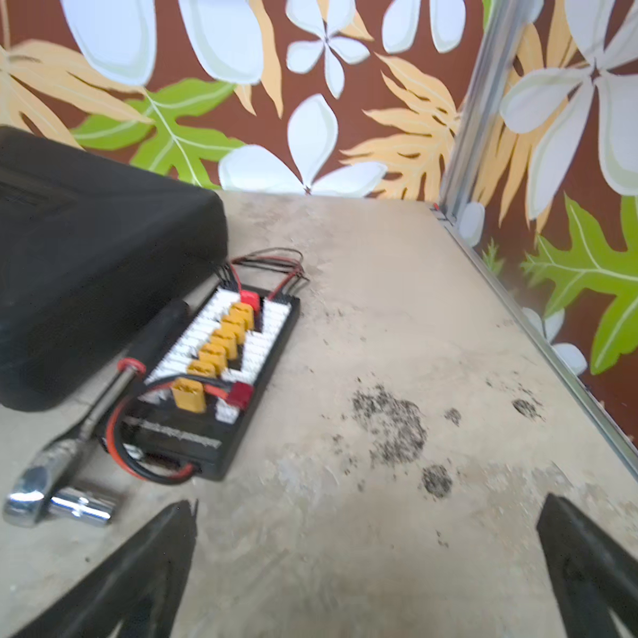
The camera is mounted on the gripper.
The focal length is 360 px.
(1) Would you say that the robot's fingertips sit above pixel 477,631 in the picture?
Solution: yes
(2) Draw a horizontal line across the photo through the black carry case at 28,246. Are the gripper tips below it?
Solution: yes
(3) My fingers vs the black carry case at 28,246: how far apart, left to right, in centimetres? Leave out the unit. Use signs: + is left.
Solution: 19.4
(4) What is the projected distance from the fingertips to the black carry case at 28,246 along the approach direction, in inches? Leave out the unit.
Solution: 5.4
